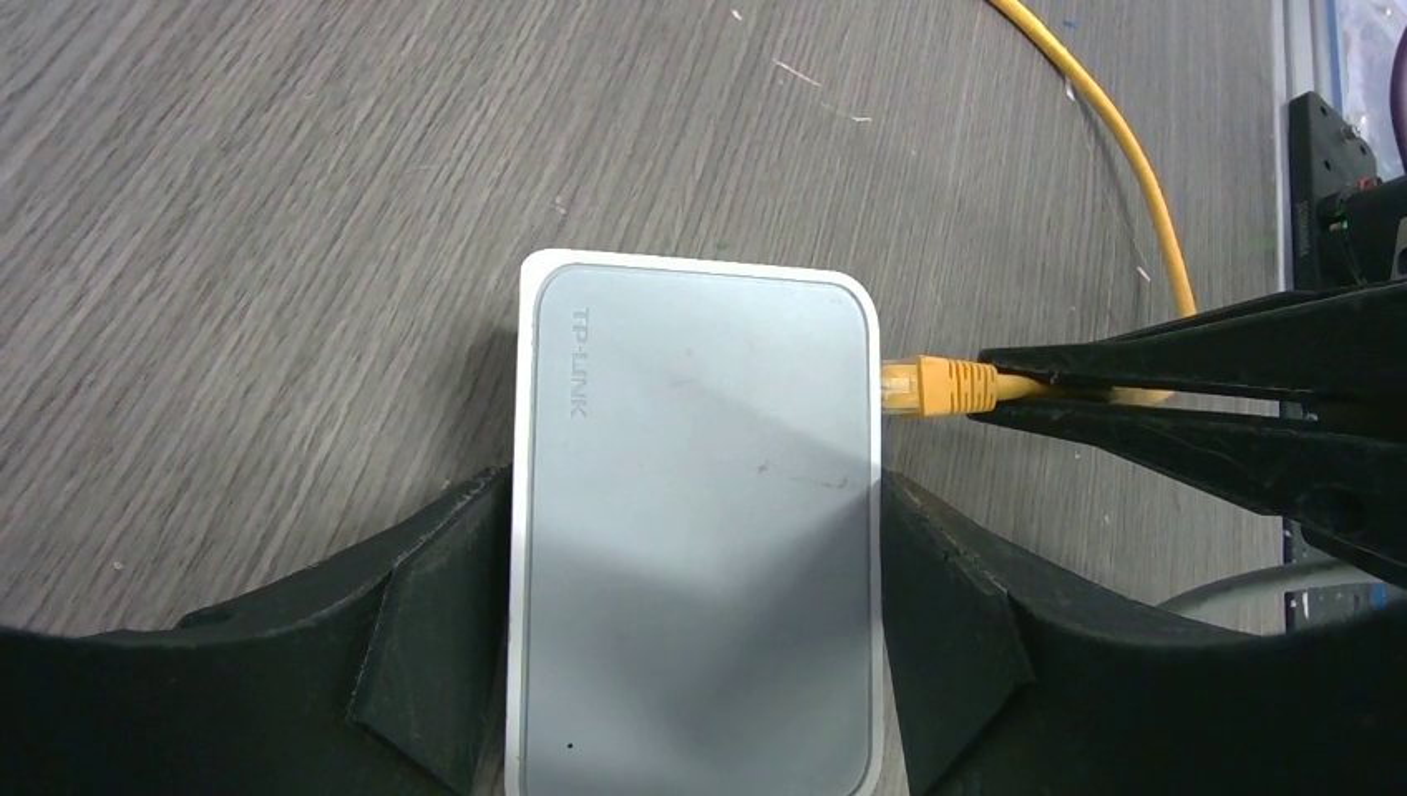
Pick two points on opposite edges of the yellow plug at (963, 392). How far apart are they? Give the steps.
True size: about 1.2 cm
Edges: (963, 360), (963, 413)
Size in pixels = 413 - 360 = 53 px
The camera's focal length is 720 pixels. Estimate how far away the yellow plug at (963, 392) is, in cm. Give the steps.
Distance from the camera = focal length * true size / size in pixels = 720 * 1.2 / 53 = 16.3 cm
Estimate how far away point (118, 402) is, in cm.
12.5
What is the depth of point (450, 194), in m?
0.162
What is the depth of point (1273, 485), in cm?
12.8
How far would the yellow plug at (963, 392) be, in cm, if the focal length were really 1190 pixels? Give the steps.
Distance from the camera = focal length * true size / size in pixels = 1190 * 1.2 / 53 = 26.9 cm
